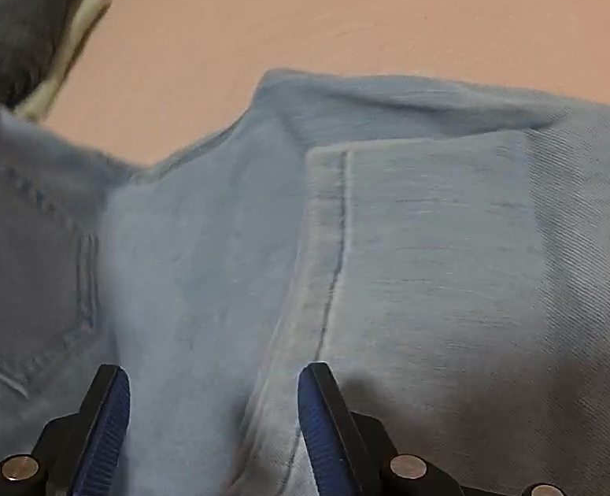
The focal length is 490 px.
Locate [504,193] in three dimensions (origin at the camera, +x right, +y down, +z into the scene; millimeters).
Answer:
(63, -17, 143)

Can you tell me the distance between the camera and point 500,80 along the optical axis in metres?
0.187

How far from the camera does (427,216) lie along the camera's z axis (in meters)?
0.152

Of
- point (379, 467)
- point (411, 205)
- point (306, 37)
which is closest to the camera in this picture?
point (379, 467)

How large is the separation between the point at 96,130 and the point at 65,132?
0.141 ft

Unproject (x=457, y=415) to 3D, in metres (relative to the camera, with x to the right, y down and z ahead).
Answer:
(0.041, 0.043, 0.119)

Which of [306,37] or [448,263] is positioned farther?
[306,37]

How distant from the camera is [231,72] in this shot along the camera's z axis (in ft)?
0.905

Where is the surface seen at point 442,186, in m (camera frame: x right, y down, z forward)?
(0.045, -0.019, 0.154)

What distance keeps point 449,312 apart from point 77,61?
0.421 metres

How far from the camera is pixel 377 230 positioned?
158mm

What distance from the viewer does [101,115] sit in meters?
0.325

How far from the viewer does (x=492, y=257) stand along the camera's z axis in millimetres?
137

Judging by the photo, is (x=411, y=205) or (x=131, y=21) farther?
(x=131, y=21)

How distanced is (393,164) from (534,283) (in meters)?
0.063

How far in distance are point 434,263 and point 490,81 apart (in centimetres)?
9.6

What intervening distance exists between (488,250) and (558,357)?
0.038 meters

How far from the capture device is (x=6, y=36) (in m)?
0.350

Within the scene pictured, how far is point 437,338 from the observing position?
0.434 feet

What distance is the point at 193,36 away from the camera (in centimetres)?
32.2

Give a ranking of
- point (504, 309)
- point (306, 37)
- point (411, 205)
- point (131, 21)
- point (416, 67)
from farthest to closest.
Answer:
point (131, 21)
point (306, 37)
point (416, 67)
point (411, 205)
point (504, 309)

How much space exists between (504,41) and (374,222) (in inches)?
4.60
